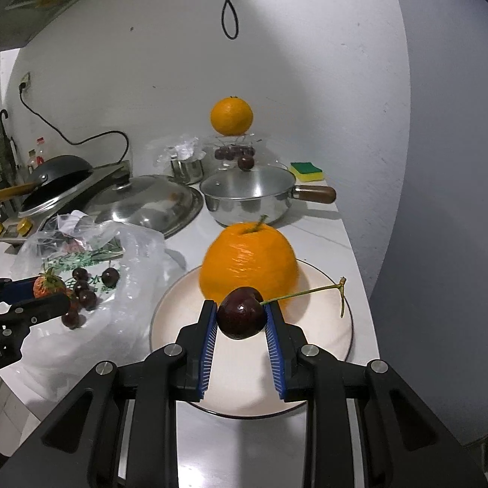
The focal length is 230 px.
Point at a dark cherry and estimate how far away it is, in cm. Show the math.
Location: (240, 315)
Edges: (235, 290), (246, 338)
Apparent size = sqrt((246 - 235)^2 + (338 - 290)^2) = 49 px
True size ≈ 2.5 cm
Depth = focal length * true size / apparent size = 230 * 2.5 / 49 = 11.7 cm
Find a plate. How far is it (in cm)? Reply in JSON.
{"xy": [242, 388], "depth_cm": 16.5}
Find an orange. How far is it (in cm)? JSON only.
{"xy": [231, 116], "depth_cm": 42.7}
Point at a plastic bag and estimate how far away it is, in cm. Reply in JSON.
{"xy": [58, 354], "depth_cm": 19.3}
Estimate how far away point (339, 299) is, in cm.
20.3
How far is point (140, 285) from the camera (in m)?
0.221
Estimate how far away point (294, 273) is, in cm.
19.3
